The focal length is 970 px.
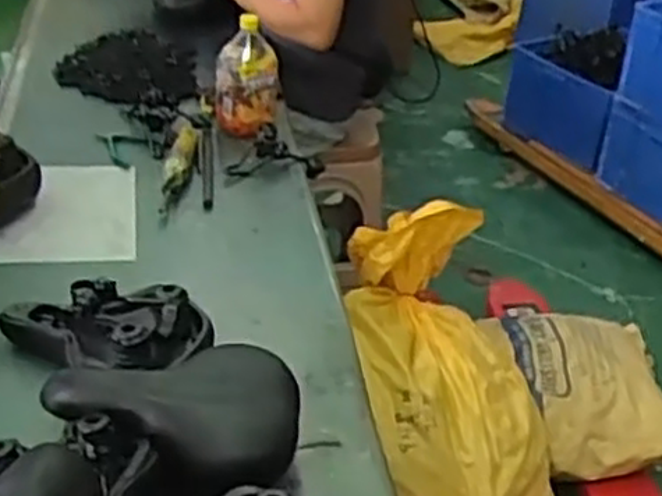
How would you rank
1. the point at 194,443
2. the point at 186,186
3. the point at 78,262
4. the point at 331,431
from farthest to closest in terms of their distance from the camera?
the point at 186,186
the point at 78,262
the point at 331,431
the point at 194,443

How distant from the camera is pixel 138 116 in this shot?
171.0cm

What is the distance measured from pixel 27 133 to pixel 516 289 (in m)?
1.497

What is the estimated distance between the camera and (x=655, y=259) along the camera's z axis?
283.1 centimetres

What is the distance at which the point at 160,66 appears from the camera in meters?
1.975

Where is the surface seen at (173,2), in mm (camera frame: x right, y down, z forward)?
(-357, -556, 2230)

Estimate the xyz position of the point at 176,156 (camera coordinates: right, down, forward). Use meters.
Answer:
(-0.249, -0.146, 1.572)

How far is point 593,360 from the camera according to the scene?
2.022 metres

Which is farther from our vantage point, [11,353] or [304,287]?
[304,287]

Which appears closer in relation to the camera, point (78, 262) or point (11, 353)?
point (11, 353)

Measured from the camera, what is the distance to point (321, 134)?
2342 mm

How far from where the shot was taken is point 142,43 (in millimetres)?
2028

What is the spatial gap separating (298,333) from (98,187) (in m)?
0.486

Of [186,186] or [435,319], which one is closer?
[186,186]

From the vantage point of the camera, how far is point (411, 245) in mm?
1933

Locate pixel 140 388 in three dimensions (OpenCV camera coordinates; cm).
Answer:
(-19.0, 14.0, 96.3)

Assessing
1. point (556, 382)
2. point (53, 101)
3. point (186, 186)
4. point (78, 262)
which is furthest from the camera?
point (556, 382)

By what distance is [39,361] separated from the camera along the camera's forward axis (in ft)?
3.748

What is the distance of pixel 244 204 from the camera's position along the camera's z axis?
5.102 feet

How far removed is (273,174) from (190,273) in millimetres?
363

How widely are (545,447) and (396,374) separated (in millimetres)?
322

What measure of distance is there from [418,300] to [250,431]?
1058mm

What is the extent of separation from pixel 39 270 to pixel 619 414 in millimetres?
1195
